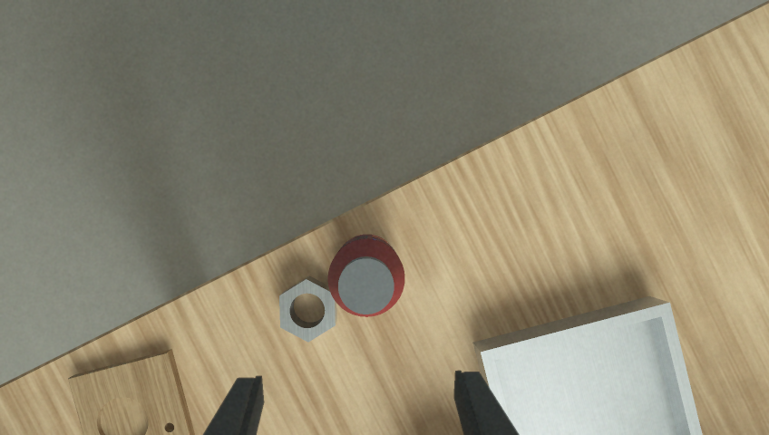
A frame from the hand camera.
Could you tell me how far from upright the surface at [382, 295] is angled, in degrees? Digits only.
90

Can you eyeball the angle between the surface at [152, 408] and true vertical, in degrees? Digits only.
90

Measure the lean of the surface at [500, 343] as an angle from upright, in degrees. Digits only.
1

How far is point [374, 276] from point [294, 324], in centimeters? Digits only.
11.6

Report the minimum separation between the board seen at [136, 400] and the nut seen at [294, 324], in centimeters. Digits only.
8.4

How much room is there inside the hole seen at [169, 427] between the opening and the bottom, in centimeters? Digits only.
0.6

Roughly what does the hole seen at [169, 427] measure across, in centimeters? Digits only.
0.7

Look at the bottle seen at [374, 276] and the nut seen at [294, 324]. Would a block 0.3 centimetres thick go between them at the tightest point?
Yes.

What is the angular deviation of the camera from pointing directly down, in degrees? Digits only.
2

